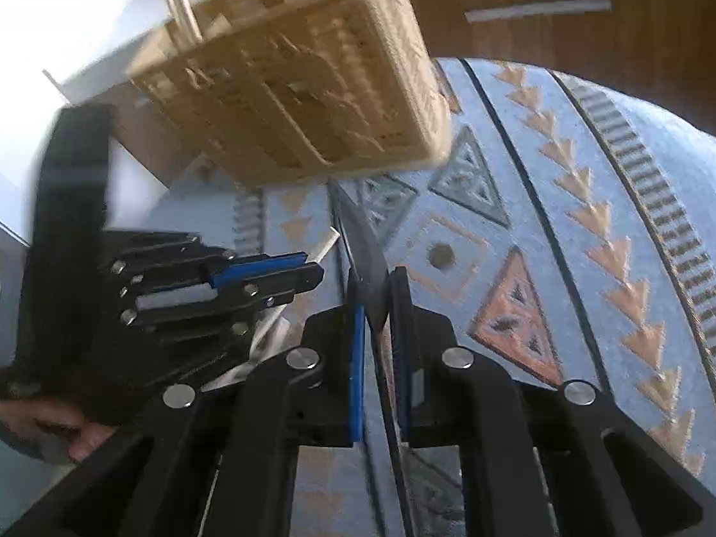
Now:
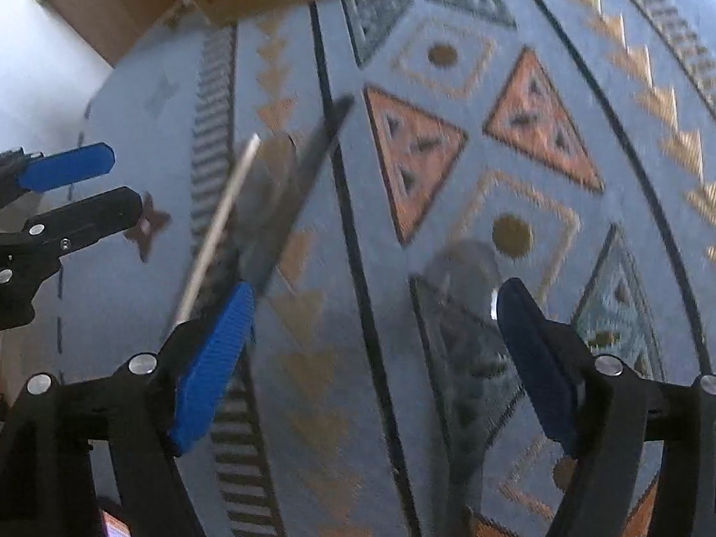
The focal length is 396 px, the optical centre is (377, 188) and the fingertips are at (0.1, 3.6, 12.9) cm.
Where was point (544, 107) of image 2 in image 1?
[524, 313]
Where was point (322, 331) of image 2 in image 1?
[337, 478]
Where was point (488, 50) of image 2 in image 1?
[481, 251]
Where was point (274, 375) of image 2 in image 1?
[302, 504]
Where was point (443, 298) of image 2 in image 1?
[426, 464]
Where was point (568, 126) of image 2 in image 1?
[542, 330]
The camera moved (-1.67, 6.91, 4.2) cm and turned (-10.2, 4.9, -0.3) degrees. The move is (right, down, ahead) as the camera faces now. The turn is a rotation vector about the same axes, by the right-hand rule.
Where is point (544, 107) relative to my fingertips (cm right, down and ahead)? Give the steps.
Same point in image 1: (524, 313)
Lens distortion: too large to triangulate
Depth ~ 17.2 cm
Right of the camera ~ 7.8 cm
Down from the camera ~ -3.8 cm
From the fingertips = (right, down, depth) - fingertips = (7.8, -3.8, 17.2) - (0.1, 3.6, 12.9) = (7.7, -7.4, 4.3) cm
Between the fingers? no
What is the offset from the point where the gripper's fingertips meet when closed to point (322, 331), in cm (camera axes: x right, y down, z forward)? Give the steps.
Same point in image 1: (337, 478)
Lens distortion: too large to triangulate
Depth ~ 15.9 cm
Right of the camera ~ -2.4 cm
Down from the camera ~ 6.1 cm
From the fingertips = (right, down, depth) - fingertips = (-2.4, 6.1, 15.9) - (0.1, 3.6, 12.9) = (-2.5, 2.5, 3.0) cm
Between the fingers? no
